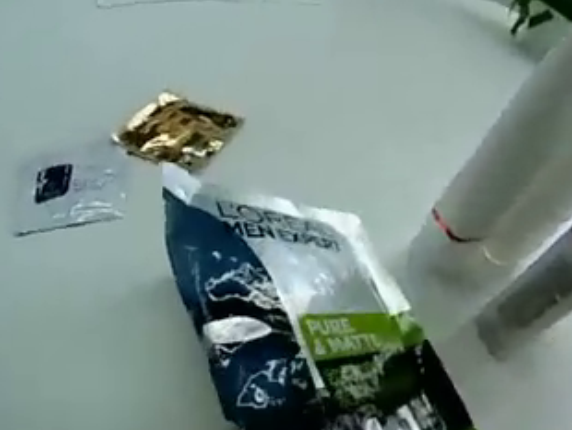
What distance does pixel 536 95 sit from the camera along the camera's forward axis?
0.12 metres

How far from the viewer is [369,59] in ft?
1.23

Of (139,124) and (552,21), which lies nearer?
(139,124)

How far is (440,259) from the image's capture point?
184 mm

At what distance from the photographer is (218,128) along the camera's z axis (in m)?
0.24

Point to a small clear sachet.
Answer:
(61, 185)

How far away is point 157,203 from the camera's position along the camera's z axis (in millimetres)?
196

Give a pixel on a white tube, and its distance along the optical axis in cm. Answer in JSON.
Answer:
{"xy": [534, 143], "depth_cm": 12.9}

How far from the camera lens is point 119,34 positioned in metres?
0.31

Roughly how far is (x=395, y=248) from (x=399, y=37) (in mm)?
362

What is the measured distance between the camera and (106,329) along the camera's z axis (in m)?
0.15

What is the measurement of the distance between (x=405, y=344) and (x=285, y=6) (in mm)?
423

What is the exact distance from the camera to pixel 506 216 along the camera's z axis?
0.16 meters

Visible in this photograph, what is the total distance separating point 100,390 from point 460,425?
150 millimetres

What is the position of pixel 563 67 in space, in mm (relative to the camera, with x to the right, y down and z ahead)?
(91, -57, 105)

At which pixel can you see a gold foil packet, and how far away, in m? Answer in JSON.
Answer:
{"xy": [172, 128], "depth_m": 0.235}

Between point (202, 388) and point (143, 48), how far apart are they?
27.9cm

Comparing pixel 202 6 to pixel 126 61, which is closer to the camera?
pixel 126 61

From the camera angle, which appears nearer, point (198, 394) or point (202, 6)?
point (198, 394)

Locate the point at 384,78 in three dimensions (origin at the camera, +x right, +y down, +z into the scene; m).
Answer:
(0.086, -0.133, 0.352)
